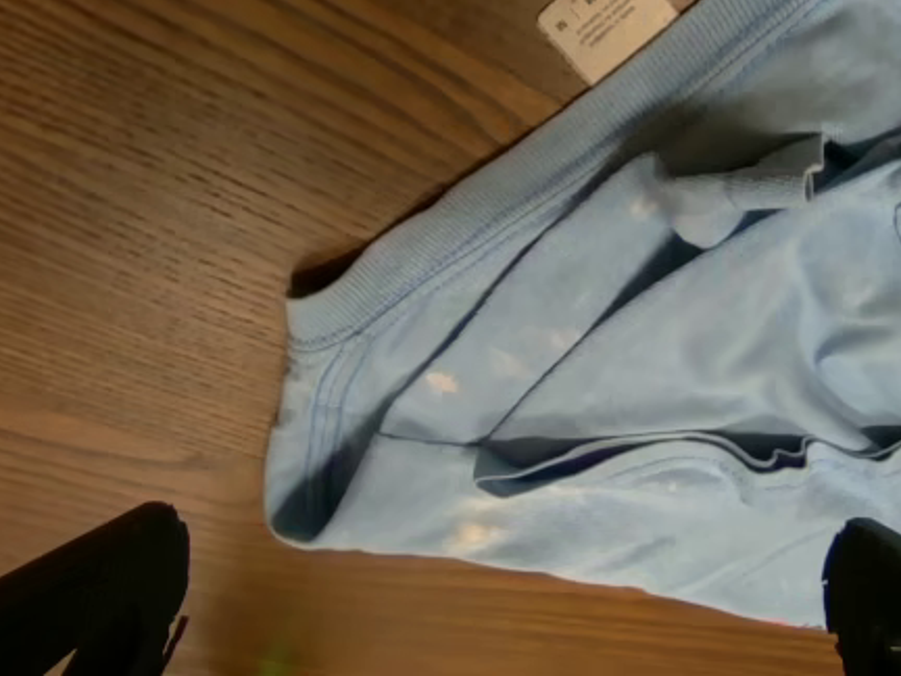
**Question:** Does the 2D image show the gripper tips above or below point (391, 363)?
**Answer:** below

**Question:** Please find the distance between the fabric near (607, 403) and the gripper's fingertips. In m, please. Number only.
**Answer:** 0.136

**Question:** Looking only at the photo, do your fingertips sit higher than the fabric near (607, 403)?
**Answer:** no

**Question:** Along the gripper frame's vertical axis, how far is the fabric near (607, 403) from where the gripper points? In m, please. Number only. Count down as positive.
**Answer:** 0.058

